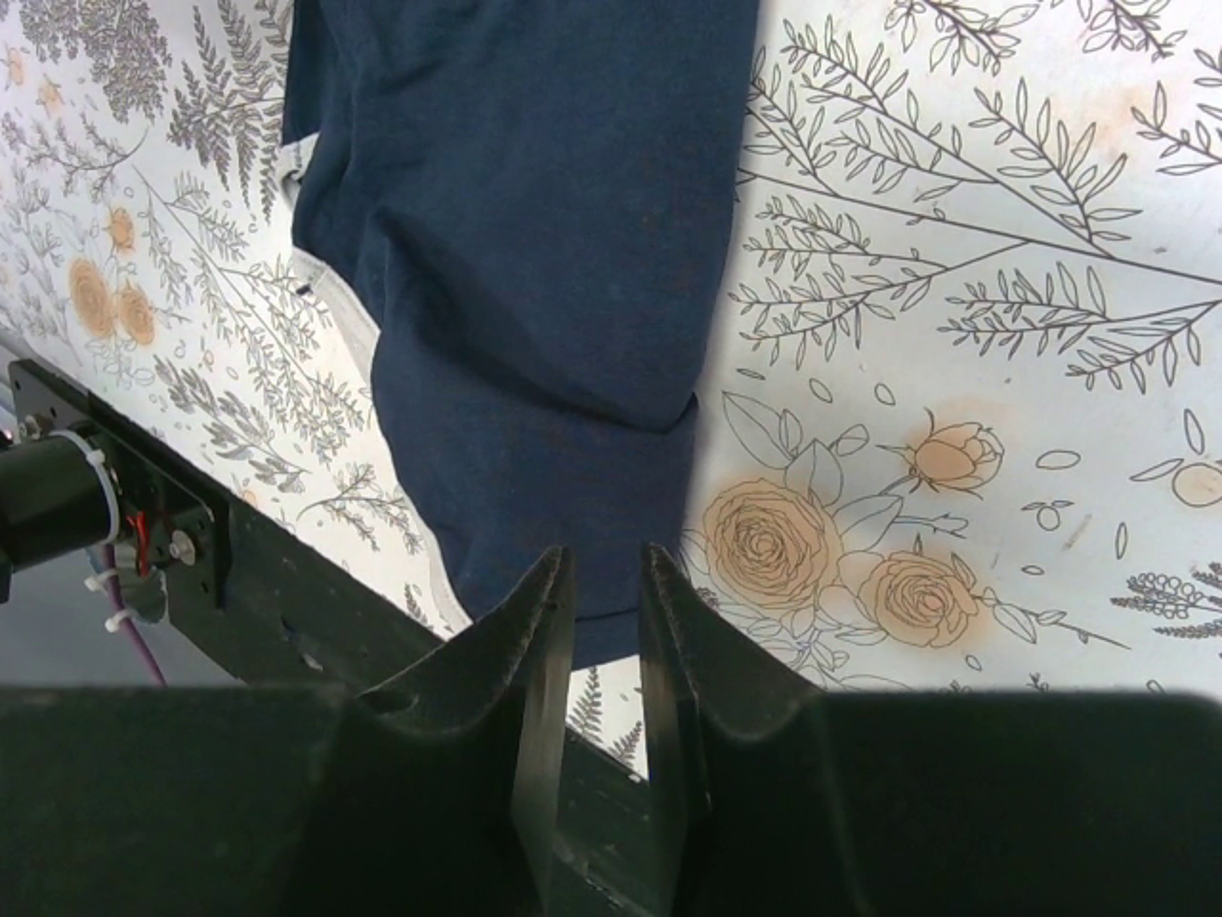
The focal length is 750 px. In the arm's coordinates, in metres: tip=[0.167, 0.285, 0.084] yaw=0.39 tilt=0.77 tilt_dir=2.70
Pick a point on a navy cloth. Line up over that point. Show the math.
Navy cloth: at (516, 195)
Where the gripper would land: (747, 467)
Gap right in the image: about -0.057 m
Gap up in the image: about 0.070 m
Image right, in the arm's axes = (cos(yaw), sin(yaw)) = (cos(0.39), sin(0.39)) = (0.925, 0.380)
Image up, in the arm's axes = (-sin(yaw), cos(yaw)) = (-0.380, 0.925)
Move = gap right * image right + gap up * image up = -0.057 * (0.925, 0.380) + 0.070 * (-0.380, 0.925) = (-0.079, 0.043) m
Goal = tip + move = (0.167, 0.285) + (-0.079, 0.043) = (0.088, 0.328) m
Length of the move = sqrt((-0.079)^2 + 0.043^2) = 0.090 m
Already lined up (within 0.02 m)? 0.090 >= 0.02, so no
